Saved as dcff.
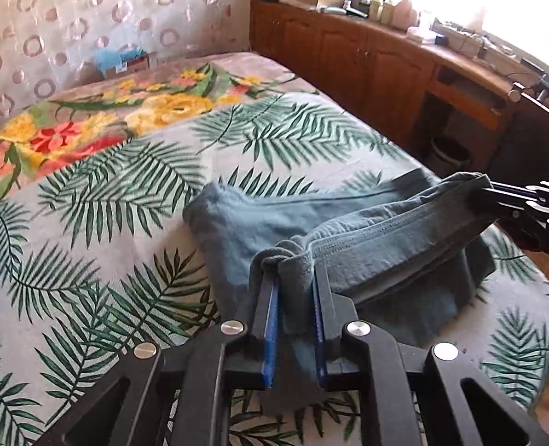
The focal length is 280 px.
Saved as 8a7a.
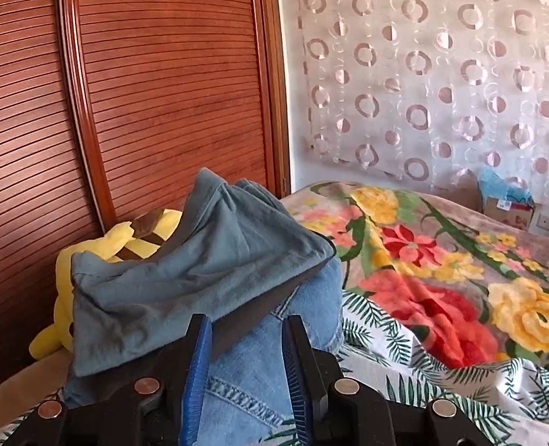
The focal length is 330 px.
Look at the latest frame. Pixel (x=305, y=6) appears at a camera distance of 68.8 inches.
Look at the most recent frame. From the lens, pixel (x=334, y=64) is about 72.1 inches away.
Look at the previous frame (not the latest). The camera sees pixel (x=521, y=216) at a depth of 5.1 inches.
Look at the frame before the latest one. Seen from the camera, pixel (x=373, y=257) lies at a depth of 5.3 inches.
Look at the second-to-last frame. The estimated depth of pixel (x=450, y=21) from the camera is 40.6 inches.
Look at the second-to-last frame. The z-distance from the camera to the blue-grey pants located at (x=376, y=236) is 5.6 inches.
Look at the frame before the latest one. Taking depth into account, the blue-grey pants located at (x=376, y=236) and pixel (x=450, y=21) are 65.4 inches apart.
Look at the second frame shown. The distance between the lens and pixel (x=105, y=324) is 8.2 inches.
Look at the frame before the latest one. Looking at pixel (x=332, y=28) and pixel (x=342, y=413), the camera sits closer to pixel (x=342, y=413).
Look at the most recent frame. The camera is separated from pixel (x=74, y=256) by 10.6 inches.
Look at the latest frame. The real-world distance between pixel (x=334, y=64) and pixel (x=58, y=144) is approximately 65.8 inches.
